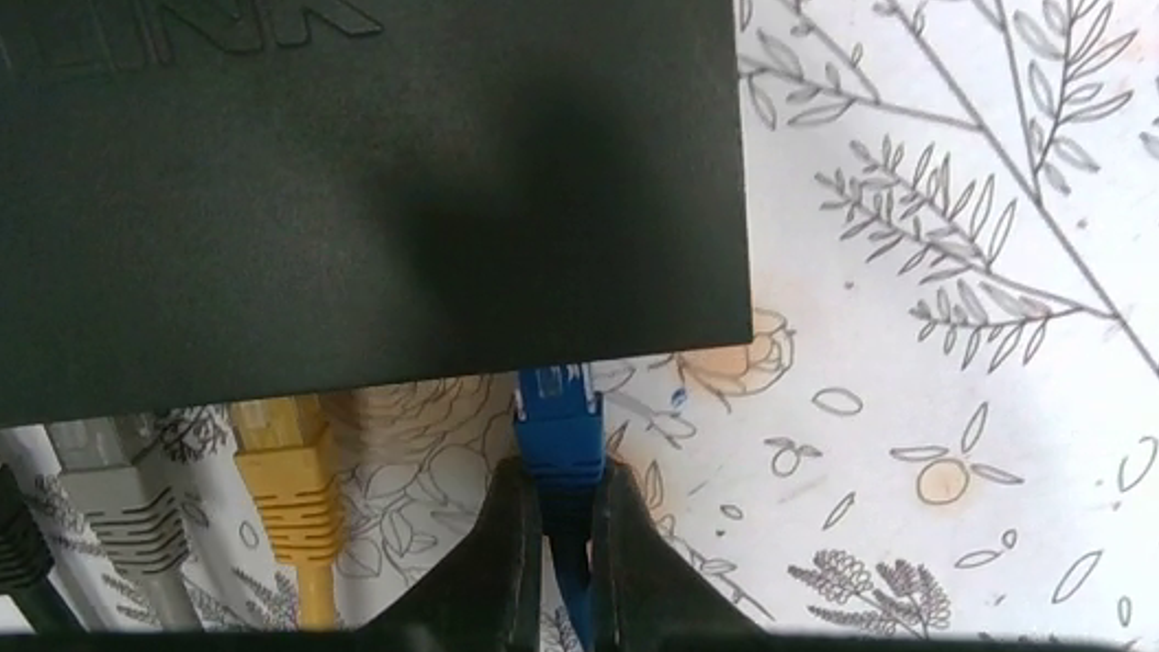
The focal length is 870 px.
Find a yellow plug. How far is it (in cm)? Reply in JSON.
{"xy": [284, 457], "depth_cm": 13.2}
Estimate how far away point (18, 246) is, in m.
0.11
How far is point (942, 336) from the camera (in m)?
0.14
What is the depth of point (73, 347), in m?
0.12
